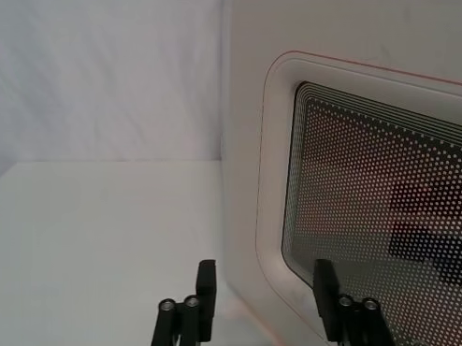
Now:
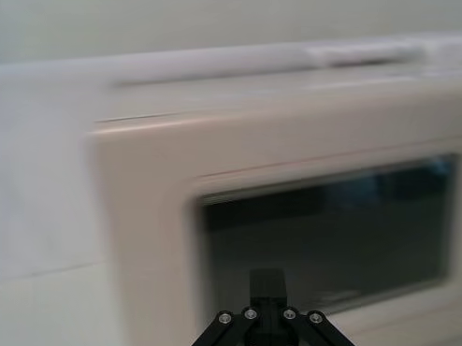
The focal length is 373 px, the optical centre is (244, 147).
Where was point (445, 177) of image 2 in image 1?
out of view
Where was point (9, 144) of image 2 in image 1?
[117, 30]
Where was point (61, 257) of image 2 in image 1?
[148, 148]
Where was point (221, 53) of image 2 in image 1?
out of view
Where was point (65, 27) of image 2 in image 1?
out of view
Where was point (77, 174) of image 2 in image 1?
[173, 70]
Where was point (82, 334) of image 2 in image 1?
[169, 212]
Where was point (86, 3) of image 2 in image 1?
out of view
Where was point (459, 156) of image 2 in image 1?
out of view
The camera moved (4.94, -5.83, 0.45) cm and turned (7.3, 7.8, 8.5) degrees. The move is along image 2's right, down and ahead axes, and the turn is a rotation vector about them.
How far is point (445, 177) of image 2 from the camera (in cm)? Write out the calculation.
In image 1: out of view, so can't triangulate
Depth by eye ≈ 30.6 cm
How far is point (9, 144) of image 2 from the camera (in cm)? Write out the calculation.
In image 1: (117, 30)
Lens distortion: small
Corrected for the turn = (117, 30) rotated by (-7.3, -7.8, -8.5) degrees = (49, 99)
Shift in y = 99 - 144 = -45 px
Pixels from centre = 99 - 147 = -48 px
Depth = (focal length * move down - pixels from centre * move ahead) / shift = (373 * (-5.83) - (-48) * 0.45) / (-45) = (-2174.59 - (-21.6)) / (-45) = -2152.99 / (-45) = 47.8 cm
